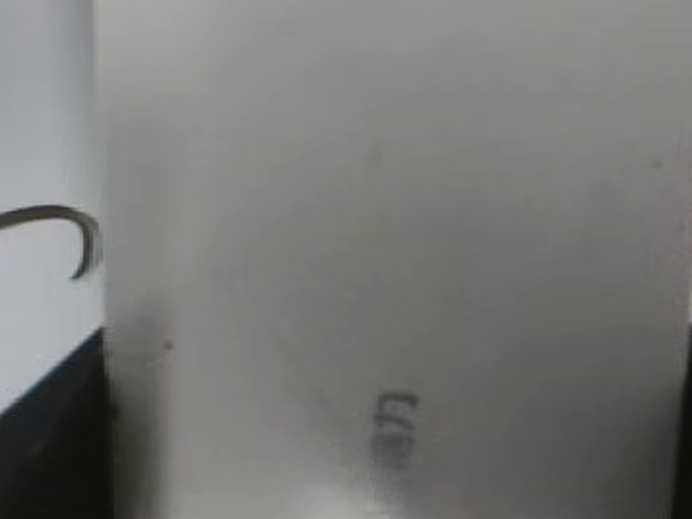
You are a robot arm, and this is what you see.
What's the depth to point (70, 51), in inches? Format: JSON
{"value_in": 5.3}
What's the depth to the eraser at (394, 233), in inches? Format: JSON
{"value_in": 3.8}
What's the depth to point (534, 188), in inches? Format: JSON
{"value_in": 3.7}
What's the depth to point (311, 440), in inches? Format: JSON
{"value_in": 4.0}
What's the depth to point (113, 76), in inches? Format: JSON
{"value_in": 3.8}
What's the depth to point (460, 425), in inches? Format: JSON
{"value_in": 3.9}
